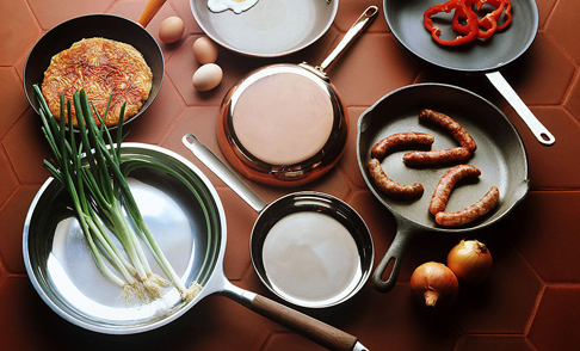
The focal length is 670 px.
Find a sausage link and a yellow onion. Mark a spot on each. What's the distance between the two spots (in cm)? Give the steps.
Sausage link: at (437, 156), depth ≈ 114.7 cm
Yellow onion: at (435, 285), depth ≈ 105.6 cm
Gap in the image plane ≈ 20.6 cm
Depth gap = 114.7 - 105.6 = 9.1 cm
Total distance = √(gap in the image plane² + depth gap²) = √(20.6² + 9.1²) = 22.5 cm
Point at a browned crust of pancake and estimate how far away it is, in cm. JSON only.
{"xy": [99, 78], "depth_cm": 115.2}
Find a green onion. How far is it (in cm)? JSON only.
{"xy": [108, 199], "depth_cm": 104.4}
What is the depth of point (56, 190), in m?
1.073
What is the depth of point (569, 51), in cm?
124.5
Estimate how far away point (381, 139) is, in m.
1.187
